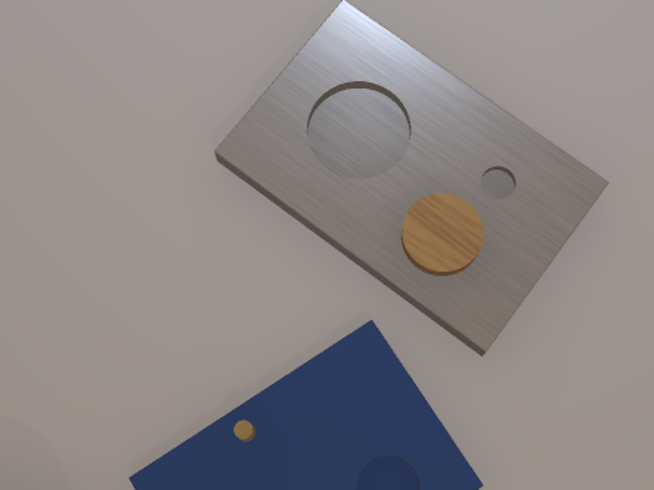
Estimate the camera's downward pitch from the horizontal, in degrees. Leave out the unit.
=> 75
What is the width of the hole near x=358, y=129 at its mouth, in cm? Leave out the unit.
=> 5
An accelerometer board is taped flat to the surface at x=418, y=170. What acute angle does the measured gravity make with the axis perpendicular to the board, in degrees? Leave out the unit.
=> 0
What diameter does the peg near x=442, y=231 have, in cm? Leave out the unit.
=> 4
